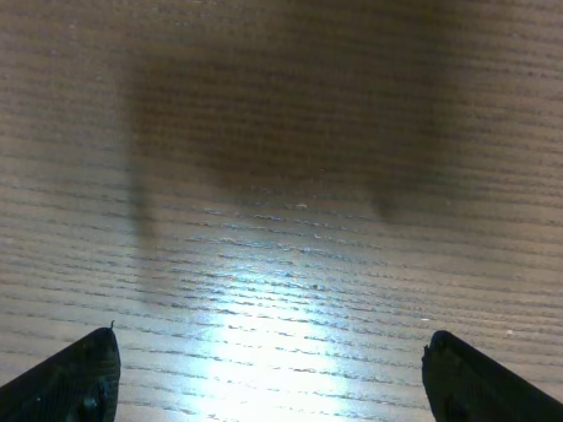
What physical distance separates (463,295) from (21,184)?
0.480ft

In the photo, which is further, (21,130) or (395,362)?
(395,362)

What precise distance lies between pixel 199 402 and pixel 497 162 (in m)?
0.128

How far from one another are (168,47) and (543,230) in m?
0.131

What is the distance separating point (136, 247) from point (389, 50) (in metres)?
0.098

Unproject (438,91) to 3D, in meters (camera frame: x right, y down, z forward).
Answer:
(0.047, -0.036, 0.120)

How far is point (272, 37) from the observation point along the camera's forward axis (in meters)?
0.115

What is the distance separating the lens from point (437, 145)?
12.4 centimetres

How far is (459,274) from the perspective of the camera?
5.24 inches

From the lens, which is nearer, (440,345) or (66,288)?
(440,345)

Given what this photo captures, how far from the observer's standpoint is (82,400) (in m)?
0.078

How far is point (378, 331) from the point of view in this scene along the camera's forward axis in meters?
0.136

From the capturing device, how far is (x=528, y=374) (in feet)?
0.469

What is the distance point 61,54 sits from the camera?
0.113 m

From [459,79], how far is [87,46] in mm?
109

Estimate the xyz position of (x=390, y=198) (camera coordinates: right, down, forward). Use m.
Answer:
(0.034, -0.004, 0.126)

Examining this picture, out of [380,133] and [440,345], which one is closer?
[440,345]

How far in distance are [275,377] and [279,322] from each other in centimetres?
2.1

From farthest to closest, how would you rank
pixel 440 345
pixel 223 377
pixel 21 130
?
pixel 223 377, pixel 21 130, pixel 440 345

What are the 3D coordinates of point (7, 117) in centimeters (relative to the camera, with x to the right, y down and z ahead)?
(-8.1, -2.8, 11.5)

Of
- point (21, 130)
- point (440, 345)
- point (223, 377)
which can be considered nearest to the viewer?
point (440, 345)

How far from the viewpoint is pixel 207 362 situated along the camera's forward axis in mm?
136

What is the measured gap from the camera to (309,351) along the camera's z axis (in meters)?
0.137
